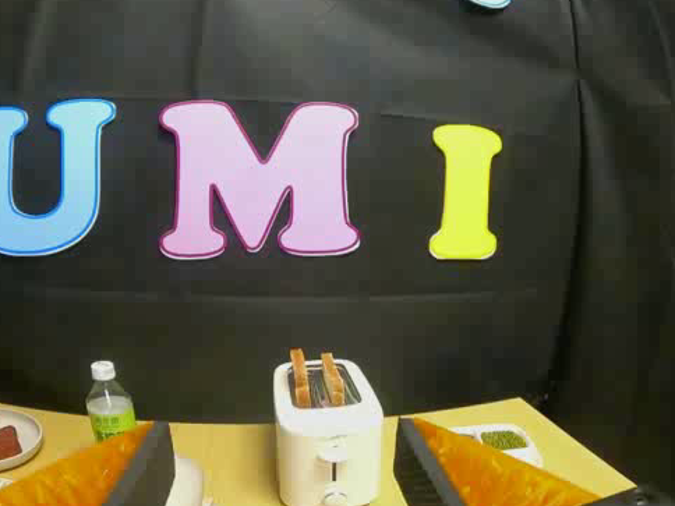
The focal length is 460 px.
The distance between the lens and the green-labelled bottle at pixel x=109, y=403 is 18.0 inches.
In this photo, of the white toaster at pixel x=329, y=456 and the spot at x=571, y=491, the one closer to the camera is the spot at x=571, y=491.
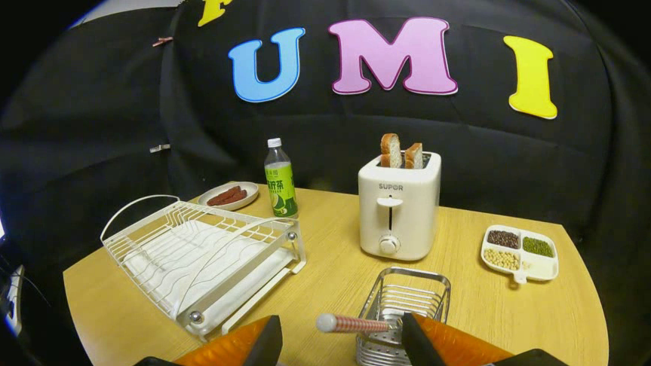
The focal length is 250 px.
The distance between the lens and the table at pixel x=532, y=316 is 7.5 inches.
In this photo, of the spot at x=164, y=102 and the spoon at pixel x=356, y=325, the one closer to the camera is the spoon at pixel x=356, y=325.
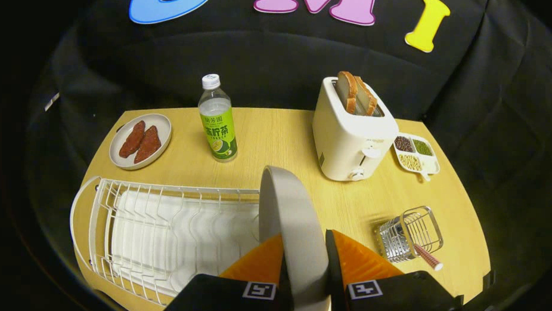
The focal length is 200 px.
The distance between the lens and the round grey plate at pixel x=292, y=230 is 4.0 inches.
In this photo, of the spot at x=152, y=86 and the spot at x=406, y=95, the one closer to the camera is the spot at x=152, y=86.
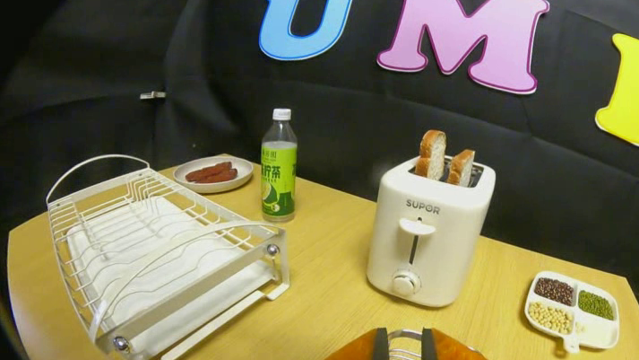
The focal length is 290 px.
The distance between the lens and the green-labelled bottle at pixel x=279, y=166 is 18.3 inches.
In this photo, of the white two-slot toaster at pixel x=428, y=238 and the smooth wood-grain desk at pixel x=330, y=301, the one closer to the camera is the white two-slot toaster.
